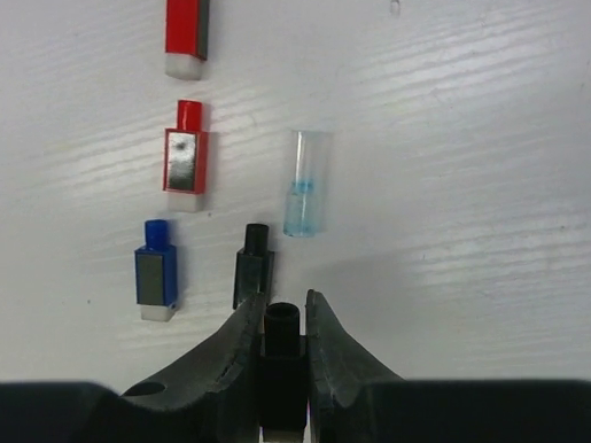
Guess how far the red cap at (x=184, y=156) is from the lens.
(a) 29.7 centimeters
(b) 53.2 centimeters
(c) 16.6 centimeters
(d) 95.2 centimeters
c

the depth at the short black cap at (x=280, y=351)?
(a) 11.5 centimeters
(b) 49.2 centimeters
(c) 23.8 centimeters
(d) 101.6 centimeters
a

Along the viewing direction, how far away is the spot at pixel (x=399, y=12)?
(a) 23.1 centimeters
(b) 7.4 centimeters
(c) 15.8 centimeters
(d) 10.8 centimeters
c

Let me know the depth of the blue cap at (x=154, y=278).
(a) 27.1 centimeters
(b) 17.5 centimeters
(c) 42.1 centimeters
b

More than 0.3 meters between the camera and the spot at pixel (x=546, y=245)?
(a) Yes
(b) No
b

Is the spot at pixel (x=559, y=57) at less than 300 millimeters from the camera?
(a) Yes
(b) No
a

